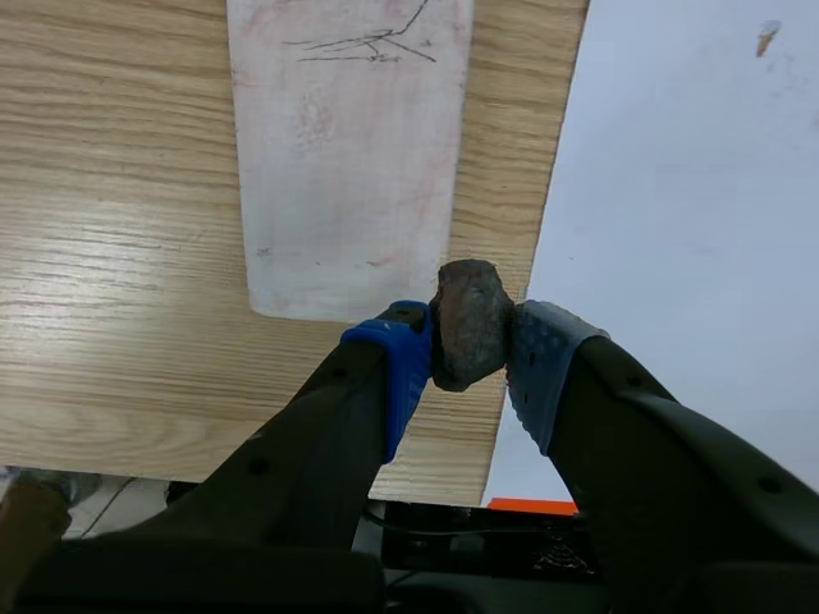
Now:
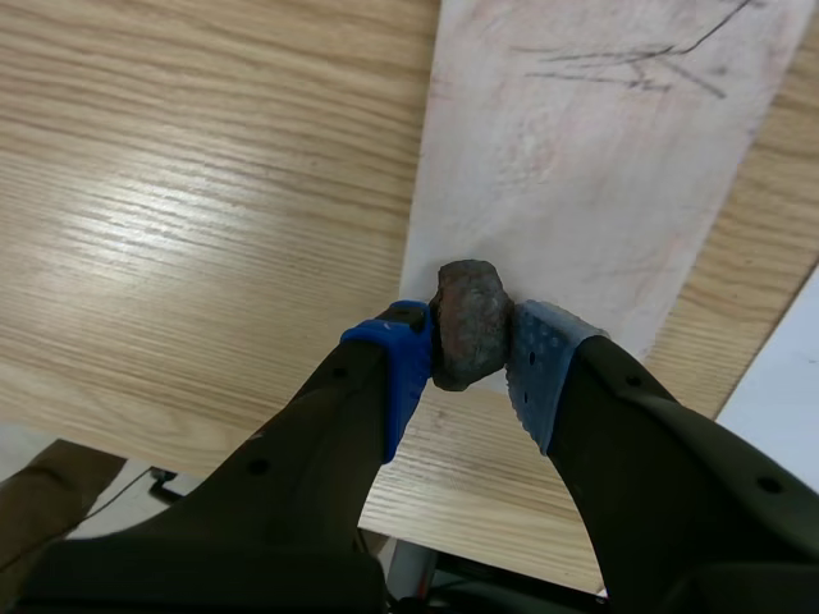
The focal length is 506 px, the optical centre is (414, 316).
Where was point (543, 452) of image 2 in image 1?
on the gripper
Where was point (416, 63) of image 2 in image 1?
[226, 65]
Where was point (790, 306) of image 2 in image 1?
[542, 217]
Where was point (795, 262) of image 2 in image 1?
[536, 182]
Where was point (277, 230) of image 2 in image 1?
[141, 217]
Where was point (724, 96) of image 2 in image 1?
[436, 61]
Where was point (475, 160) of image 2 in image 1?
[276, 128]
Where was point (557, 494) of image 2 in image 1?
[422, 415]
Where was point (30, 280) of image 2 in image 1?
out of view
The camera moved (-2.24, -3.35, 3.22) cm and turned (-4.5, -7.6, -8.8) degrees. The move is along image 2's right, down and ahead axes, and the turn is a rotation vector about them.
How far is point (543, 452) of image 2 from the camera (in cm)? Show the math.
In image 1: it moves with the camera, so can't triangulate
Estimated depth ≈ 12.0 cm
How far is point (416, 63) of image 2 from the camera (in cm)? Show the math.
In image 1: (226, 65)
Lens distortion: small
Corrected for the turn = (226, 65) rotated by (4.5, 7.6, 8.8) degrees = (336, 2)
Shift in x = 336 - 416 = -80 px
Pixels from centre = 336 - 414 = -78 px
Depth = (focal length × move right - pixels from centre × move ahead) / shift = (506 × (-2.24) - (-78) × 3.22) / (-80) = (-1133.44 - (-251.16)) / (-80) = -882.28 / (-80) = 11.0 cm
